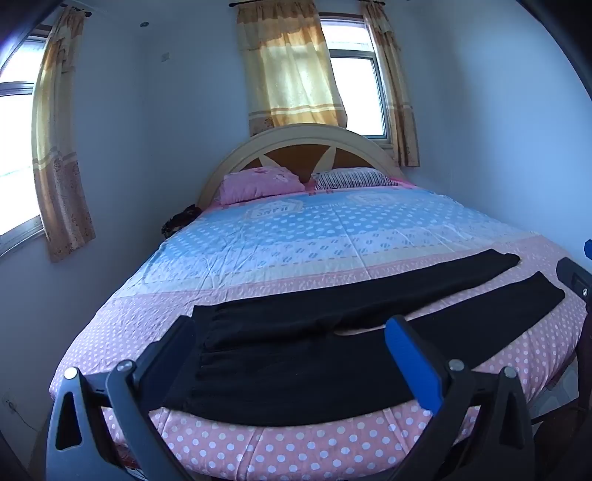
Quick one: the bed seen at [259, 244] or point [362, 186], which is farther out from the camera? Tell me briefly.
Point [362, 186], by depth.

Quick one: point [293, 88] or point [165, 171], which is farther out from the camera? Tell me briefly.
Point [165, 171], by depth.

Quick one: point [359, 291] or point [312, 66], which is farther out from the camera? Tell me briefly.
Point [312, 66], by depth.

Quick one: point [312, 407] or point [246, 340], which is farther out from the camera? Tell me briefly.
Point [246, 340], by depth.

